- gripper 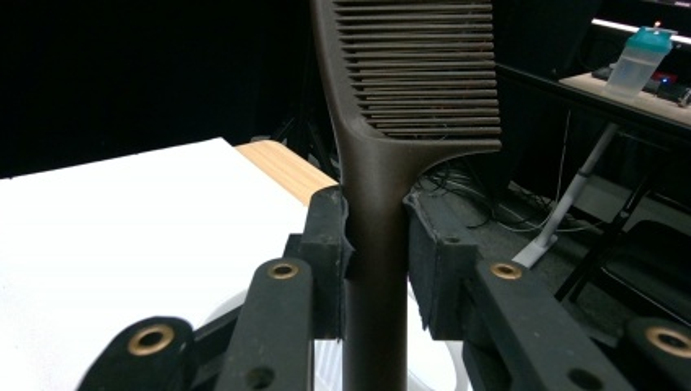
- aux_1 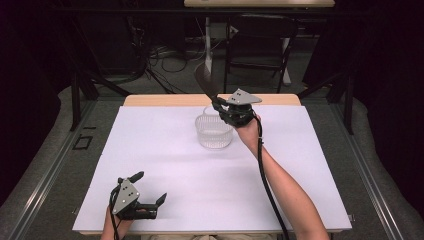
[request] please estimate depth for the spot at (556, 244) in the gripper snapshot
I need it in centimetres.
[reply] 162.9
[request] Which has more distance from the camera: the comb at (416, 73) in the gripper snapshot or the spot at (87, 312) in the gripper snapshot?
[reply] spot at (87, 312) in the gripper snapshot
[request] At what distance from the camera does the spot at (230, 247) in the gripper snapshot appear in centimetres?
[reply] 35.1
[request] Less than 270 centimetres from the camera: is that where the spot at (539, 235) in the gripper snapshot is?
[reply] Yes.
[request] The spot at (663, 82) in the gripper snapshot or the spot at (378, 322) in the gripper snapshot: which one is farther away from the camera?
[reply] spot at (663, 82) in the gripper snapshot
